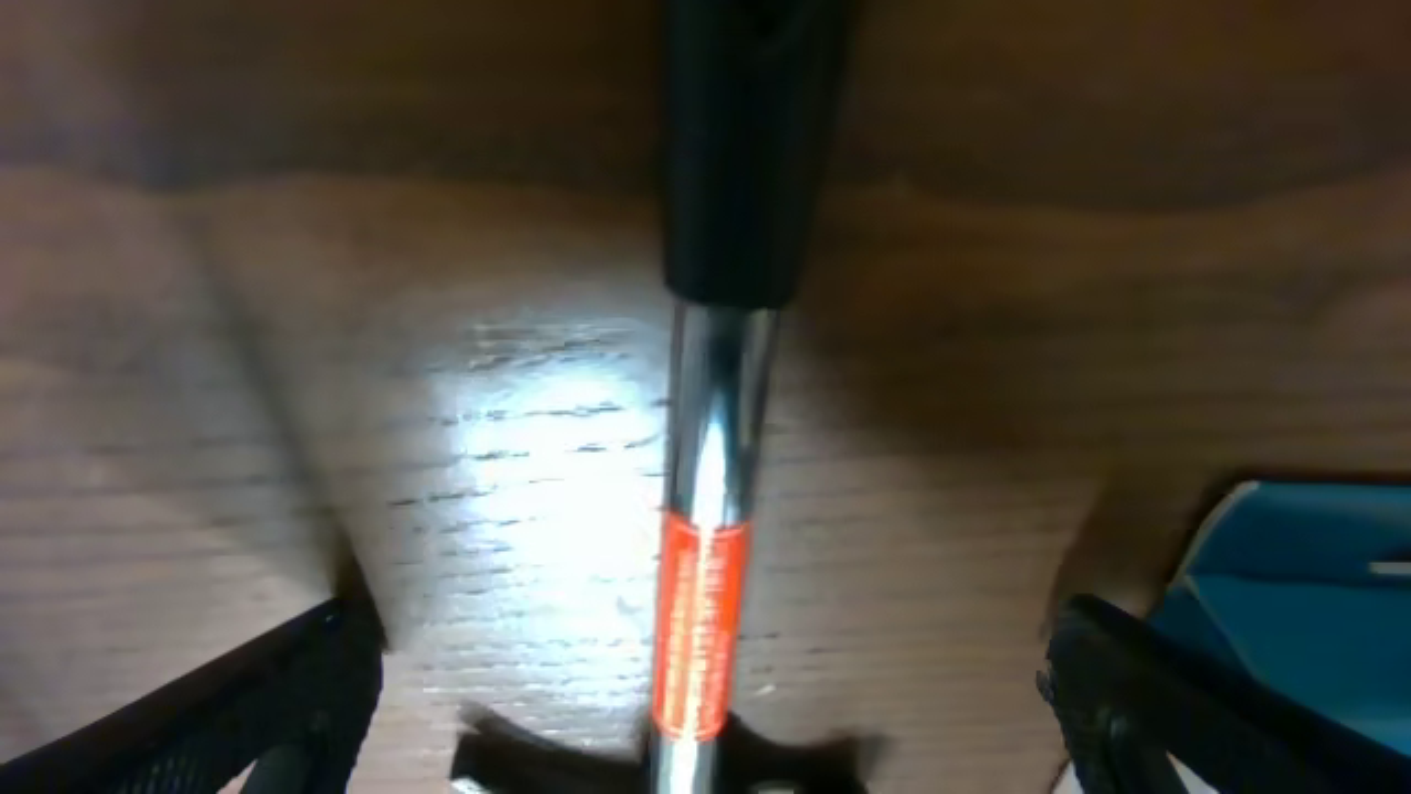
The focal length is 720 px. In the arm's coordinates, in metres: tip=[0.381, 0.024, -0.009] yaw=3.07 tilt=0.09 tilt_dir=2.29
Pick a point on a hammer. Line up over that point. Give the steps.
Hammer: at (711, 550)
Going straight down, the gripper lands at: (697, 656)
Error right in the image ≈ 0.001 m
Error up in the image ≈ 0.023 m
Image right, in the arm's axes = (cos(yaw), sin(yaw)) = (cos(3.07), sin(3.07)) = (-0.997, 0.072)
Image up, in the arm's axes = (-sin(yaw), cos(yaw)) = (-0.072, -0.997)
Move = error right × image right + error up × image up = 0.001 × (-0.997, 0.072) + 0.023 × (-0.072, -0.997) = (-0.003, -0.023) m
Goal = tip + move = (0.381, 0.024) + (-0.003, -0.023) = (0.378, 0.001) m
Length of the move = √((-0.003)² + (-0.023)²) = 0.023 m
Lined up before the move (within 0.02 m)? 0.023 ≥ 0.02, so no
